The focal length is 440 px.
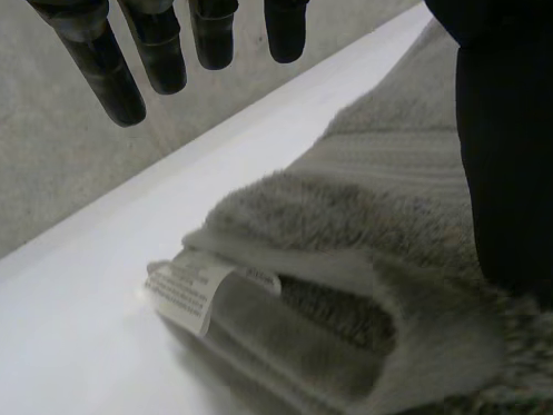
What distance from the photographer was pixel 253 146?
22.18 inches

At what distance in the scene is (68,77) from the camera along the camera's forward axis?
0.590m

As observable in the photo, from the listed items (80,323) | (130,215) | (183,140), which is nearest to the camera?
(80,323)

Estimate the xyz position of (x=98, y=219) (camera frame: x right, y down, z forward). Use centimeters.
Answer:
(-22.5, 1.6, 56.7)

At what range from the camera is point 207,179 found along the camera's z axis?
1.759 ft

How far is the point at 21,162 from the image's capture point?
581 mm

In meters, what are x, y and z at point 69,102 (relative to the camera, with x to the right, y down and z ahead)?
(-0.271, -0.137, 0.595)

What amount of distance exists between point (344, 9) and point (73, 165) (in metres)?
0.497

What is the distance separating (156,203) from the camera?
1.776 feet

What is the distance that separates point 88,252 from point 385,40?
0.544 metres

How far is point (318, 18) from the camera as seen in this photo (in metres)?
0.729

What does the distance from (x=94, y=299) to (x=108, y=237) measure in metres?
0.103

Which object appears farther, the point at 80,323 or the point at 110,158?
the point at 110,158

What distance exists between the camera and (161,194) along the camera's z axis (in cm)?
55.6

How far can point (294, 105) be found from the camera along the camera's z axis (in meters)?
0.625

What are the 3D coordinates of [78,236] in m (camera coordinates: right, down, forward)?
(-0.244, 0.036, 0.551)

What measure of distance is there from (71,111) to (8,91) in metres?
0.072

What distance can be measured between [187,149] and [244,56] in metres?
0.173

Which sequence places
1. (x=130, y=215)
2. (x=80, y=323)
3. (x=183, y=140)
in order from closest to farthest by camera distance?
(x=80, y=323), (x=130, y=215), (x=183, y=140)

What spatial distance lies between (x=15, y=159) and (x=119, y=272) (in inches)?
9.81

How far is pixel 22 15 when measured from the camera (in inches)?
22.01

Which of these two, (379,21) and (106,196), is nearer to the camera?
(106,196)
